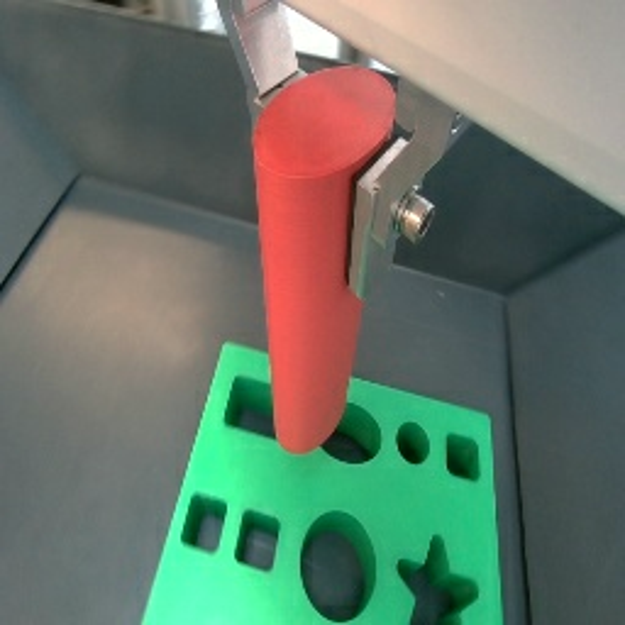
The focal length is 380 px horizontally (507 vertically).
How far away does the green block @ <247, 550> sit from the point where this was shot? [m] Around 0.301 m
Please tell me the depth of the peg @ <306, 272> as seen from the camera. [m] Around 0.128 m
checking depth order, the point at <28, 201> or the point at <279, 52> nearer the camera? The point at <279, 52>
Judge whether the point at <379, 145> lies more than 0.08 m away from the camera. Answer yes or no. Yes
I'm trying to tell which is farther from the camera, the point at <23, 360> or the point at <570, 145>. The point at <23, 360>
